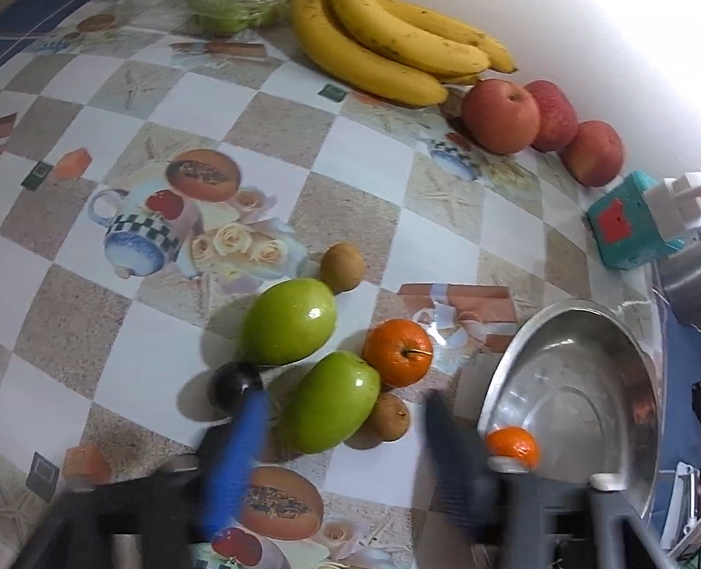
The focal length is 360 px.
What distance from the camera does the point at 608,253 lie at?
0.299m

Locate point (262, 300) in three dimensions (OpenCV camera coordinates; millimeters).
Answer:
(-41, 8, 165)

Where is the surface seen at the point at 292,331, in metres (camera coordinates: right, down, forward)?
(-0.026, 0.021, 0.162)

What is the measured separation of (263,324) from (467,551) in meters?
0.191

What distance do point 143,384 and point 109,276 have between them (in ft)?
0.221

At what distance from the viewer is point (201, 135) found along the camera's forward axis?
22.3 centimetres

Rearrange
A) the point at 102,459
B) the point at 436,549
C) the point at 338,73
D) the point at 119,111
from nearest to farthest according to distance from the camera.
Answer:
1. the point at 102,459
2. the point at 436,549
3. the point at 119,111
4. the point at 338,73

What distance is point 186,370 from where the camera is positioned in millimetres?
171

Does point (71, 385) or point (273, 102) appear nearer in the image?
point (71, 385)

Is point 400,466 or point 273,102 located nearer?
point 400,466

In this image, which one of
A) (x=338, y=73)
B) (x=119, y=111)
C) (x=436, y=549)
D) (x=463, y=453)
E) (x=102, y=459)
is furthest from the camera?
(x=338, y=73)

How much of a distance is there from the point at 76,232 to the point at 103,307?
2.27 inches

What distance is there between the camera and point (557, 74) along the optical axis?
0.321 meters

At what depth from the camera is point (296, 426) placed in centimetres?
15.5

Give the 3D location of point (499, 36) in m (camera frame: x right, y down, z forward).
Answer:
(0.170, -0.282, 0.308)

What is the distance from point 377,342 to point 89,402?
162mm

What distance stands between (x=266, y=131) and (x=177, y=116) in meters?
0.071

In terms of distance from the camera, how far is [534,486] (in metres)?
0.064

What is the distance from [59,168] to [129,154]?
0.190ft

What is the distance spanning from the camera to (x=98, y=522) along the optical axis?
50mm

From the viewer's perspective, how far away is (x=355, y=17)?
0.239m

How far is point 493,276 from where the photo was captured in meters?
0.249

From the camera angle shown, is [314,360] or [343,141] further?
[343,141]
